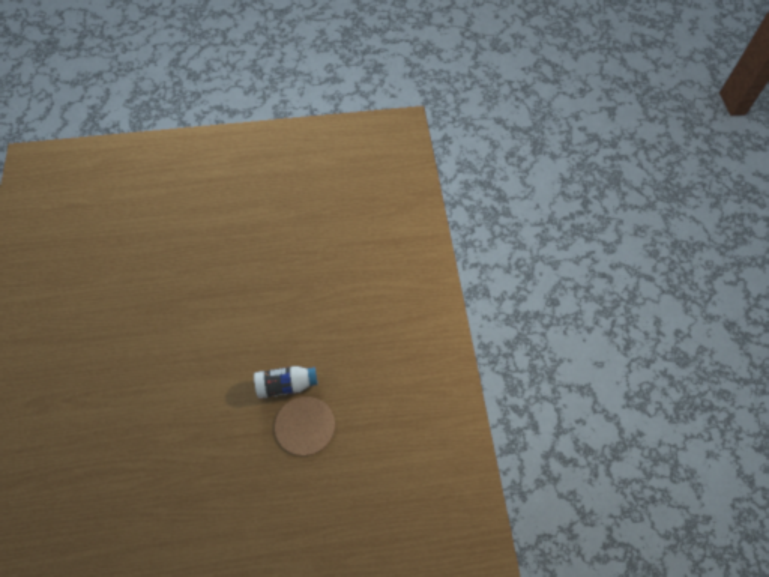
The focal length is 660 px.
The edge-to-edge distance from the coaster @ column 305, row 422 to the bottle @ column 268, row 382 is 0.4 inches.
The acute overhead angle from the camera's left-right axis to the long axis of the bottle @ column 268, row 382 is 10 degrees.
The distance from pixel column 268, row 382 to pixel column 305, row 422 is 3.6 inches.
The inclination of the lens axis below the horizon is 61 degrees.
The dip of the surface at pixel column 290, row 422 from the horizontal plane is 0 degrees.
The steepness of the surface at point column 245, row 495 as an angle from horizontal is 0 degrees.
